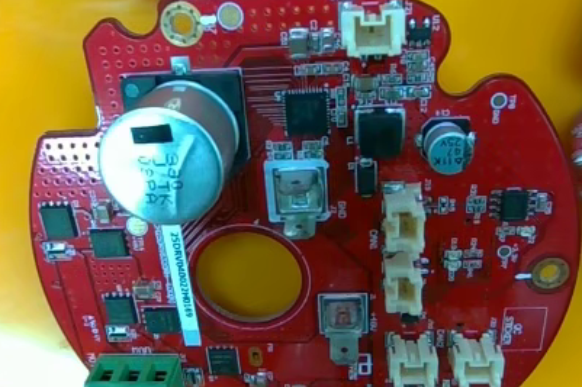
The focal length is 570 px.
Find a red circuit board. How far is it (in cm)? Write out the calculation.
Position in the image: (475, 270)
Edges: (31, 221), (578, 221)
Span in the image = 578 − 31 = 547 px
True span ≈ 9.3 cm
Depth = focal length × true span / span in the image = 570 × 9.3 / 547 = 9.7 cm
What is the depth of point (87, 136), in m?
0.091
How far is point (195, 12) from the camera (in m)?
0.085
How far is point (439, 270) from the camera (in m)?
0.101
